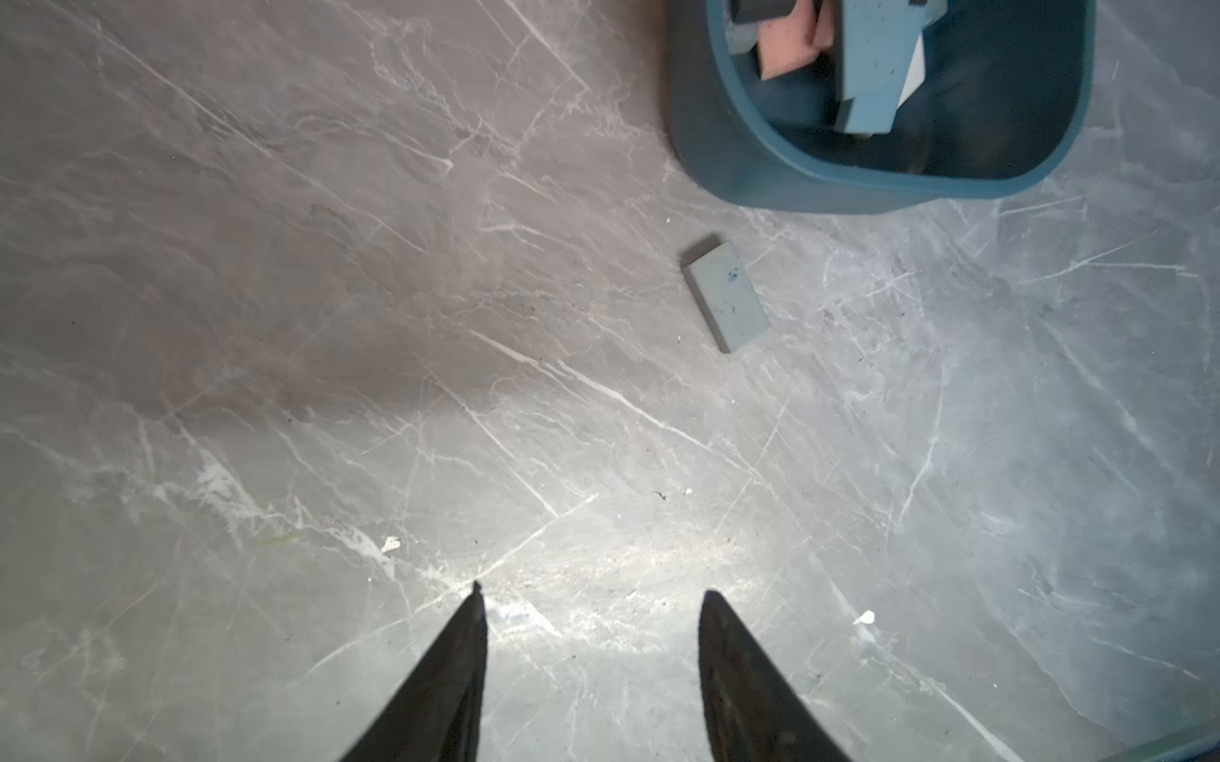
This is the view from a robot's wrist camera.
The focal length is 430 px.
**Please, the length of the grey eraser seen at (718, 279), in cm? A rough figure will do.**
4

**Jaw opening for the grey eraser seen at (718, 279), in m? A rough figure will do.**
0.03

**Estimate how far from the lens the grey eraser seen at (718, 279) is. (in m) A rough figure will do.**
0.20

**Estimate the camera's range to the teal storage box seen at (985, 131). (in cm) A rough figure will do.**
19

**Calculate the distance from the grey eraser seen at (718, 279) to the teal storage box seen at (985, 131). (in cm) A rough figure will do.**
14

